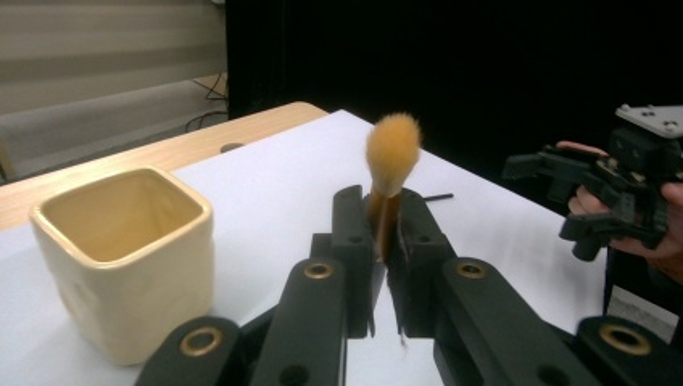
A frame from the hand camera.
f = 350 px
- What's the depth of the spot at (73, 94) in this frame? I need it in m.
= 1.279
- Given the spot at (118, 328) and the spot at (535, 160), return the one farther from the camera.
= spot at (535, 160)
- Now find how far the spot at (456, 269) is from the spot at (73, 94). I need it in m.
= 1.625
